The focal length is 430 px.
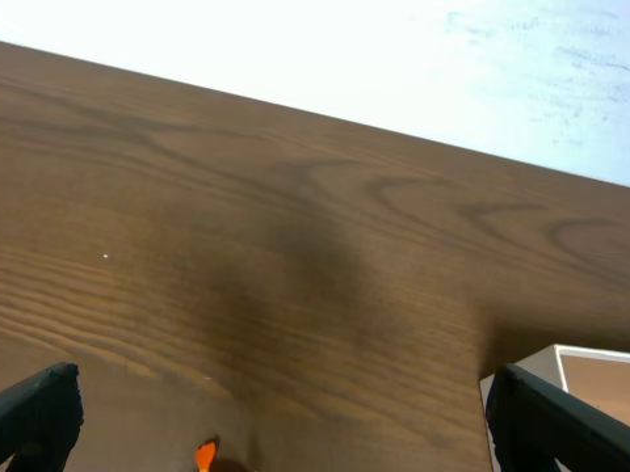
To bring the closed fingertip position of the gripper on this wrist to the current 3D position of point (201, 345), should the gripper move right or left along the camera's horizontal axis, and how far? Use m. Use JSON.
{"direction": "left", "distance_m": 0.087}

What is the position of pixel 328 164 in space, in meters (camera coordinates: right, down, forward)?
(0.015, -0.081, 0.490)

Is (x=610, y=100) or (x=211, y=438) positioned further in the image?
(x=610, y=100)

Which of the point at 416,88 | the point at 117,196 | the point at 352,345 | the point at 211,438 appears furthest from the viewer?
the point at 416,88

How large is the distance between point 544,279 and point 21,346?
1.614 ft

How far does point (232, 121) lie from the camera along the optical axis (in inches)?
19.71

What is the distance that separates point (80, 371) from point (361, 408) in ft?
0.74

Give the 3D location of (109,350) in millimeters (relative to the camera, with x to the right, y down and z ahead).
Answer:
(-168, 94, 334)

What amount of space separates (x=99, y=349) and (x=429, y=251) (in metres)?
0.33

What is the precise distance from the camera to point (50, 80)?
48.3cm

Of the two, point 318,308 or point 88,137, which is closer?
point 318,308

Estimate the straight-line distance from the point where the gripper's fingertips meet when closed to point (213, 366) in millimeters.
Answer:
271

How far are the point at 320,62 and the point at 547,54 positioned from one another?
0.23 metres

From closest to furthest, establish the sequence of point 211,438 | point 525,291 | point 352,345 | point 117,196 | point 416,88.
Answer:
point 211,438 < point 352,345 < point 117,196 < point 525,291 < point 416,88

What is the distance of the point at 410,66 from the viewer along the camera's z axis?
465 millimetres

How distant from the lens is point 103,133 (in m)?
0.46

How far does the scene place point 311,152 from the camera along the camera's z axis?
0.49m

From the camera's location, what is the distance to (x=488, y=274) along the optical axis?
44.9cm

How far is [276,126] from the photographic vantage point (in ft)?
1.67

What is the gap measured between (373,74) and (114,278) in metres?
0.34

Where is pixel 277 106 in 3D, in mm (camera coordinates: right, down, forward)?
(-47, -160, 527)

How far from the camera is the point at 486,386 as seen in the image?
1.224 feet

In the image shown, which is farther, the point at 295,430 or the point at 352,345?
the point at 352,345

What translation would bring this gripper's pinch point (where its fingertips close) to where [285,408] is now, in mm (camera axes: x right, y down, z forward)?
(-15, 104, 244)

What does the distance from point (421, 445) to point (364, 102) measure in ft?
1.20

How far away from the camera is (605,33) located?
414mm

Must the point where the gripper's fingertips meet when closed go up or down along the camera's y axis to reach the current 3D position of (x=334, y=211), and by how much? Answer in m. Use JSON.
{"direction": "up", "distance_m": 0.060}
